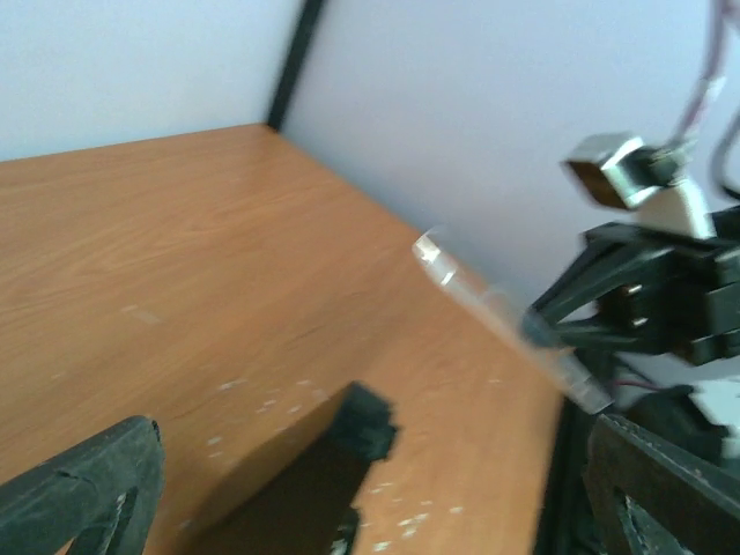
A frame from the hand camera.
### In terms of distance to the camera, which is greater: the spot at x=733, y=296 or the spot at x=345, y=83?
the spot at x=345, y=83

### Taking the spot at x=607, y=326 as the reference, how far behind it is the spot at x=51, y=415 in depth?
approx. 5.7 cm

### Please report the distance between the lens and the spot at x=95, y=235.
approx. 49.0 cm

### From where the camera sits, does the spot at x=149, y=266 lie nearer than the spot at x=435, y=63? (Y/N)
Y

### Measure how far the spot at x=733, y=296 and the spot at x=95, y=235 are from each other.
approx. 55.3 cm

